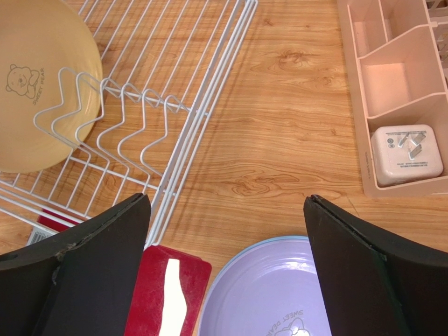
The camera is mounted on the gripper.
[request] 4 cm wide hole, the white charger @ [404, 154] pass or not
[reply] No.
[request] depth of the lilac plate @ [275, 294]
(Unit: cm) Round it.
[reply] Roughly 32 cm from the viewpoint.
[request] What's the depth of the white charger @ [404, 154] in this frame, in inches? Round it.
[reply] Somewhere near 12 in.
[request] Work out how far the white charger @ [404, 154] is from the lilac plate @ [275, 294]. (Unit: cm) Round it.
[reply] Around 20 cm.
